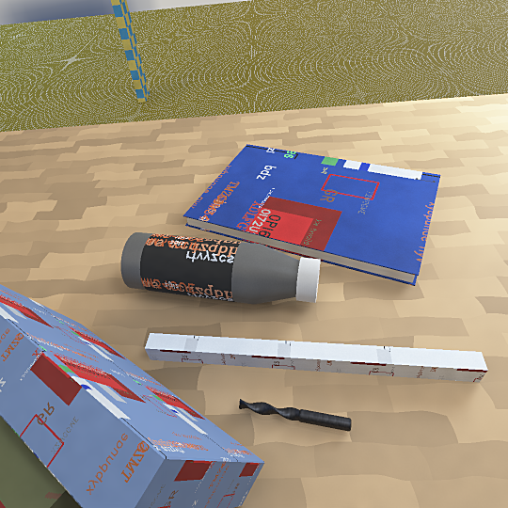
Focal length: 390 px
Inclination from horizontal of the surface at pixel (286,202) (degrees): 0
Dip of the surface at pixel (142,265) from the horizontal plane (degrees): 51
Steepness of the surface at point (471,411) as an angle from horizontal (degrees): 0
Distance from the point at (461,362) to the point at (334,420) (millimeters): 81
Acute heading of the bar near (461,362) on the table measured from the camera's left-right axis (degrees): 6
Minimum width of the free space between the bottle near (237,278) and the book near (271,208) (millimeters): 26
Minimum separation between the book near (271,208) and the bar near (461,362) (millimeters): 62
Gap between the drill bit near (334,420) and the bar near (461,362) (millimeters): 24
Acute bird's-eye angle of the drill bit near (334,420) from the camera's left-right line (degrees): 12
